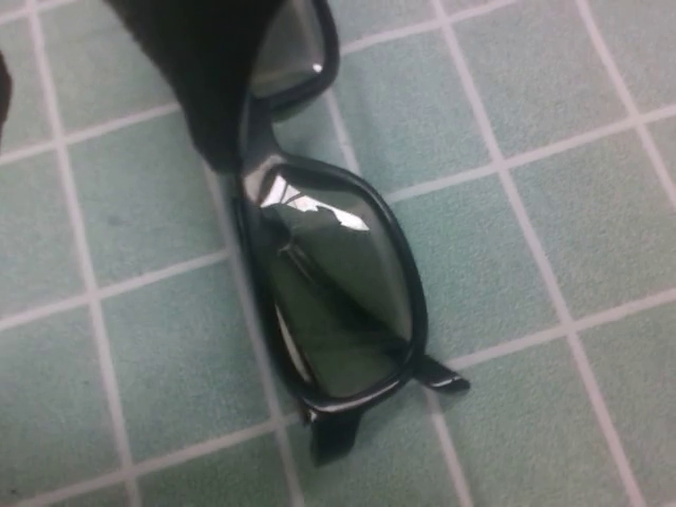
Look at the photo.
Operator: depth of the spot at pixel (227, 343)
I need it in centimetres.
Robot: ~18.4 cm
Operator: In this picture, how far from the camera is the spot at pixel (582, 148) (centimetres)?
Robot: ~18.9 cm
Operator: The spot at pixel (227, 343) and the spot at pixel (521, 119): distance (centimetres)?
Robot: ~10.9 cm
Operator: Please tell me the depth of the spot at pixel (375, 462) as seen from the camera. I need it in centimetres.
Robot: ~17.3 cm
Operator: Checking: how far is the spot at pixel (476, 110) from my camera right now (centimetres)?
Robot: ~19.5 cm
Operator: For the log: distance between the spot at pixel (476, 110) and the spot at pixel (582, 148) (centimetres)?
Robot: ~3.3 cm
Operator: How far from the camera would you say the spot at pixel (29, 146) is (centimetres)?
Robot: ~20.5 cm
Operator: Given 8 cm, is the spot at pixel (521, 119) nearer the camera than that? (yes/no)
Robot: No
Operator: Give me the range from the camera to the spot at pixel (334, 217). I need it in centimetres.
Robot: ~18.6 cm
